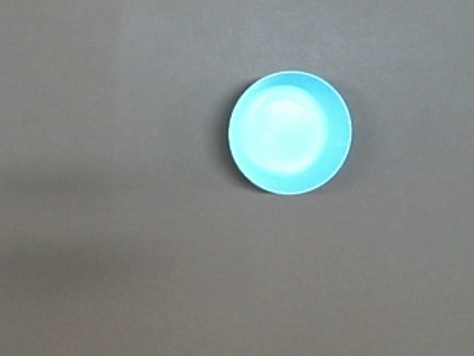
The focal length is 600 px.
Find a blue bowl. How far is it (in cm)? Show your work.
Pixel: (291, 122)
Opposite edges: (229, 132), (352, 132)
Apparent size = 352 − 229 = 123 px
Physical size ≈ 12.2 cm
Depth = focal length × physical size ÷ apparent size = 600 × 12.2 ÷ 123 = 59.5 cm
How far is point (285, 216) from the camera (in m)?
0.64
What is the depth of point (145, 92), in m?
0.62
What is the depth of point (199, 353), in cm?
65.5
